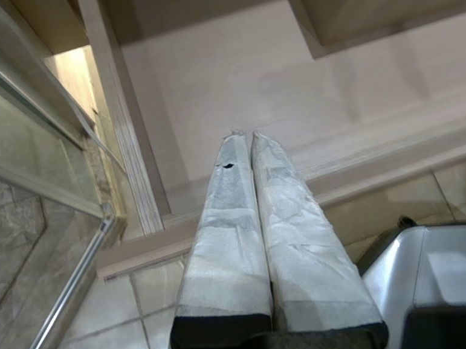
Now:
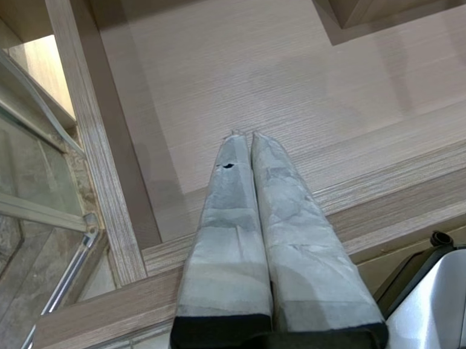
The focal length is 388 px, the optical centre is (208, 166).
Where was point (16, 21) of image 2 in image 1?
[49, 37]
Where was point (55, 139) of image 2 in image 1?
[76, 138]
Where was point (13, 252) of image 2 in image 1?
[38, 237]
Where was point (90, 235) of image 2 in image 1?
[107, 222]
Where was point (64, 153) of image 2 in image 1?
[83, 150]
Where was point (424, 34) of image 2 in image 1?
[389, 51]
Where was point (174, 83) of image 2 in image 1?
[182, 90]
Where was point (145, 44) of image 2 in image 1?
[159, 58]
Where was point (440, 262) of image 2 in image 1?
[398, 236]
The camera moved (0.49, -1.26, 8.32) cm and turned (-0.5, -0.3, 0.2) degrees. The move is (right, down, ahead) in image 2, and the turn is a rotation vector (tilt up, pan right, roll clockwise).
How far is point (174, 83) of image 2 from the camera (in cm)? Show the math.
Match in image 1: (182, 90)
Lens distortion: small
With the camera's turn undone = (182, 90) rotated by (0.5, 0.3, -0.2) degrees = (184, 87)
Disparity in x = 184 - 174 = 10 px
Pixels from centre = 184 - 208 = -24 px
Depth = (focal length × move right - pixels from centre × move ahead) / disparity = (388 × 0.49 - (-24) × 8.32) / 10 = (190.12 - (-199.68)) / 10 = 389.8 / 10 = 39.0 cm
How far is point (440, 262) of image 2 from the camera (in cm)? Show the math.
Match in image 1: (398, 236)
Lens distortion: small
With the camera's turn undone = (398, 236) rotated by (0.5, 0.3, -0.2) degrees = (400, 232)
Disparity in x = 400 - 440 = -40 px
Pixels from centre = 400 - 208 = 192 px
Depth = (focal length × move right - pixels from centre × move ahead) / disparity = (388 × 0.49 - 192 × 8.32) / (-40) = (190.12 - 1597.44) / (-40) = -1407.32 / (-40) = 35.2 cm
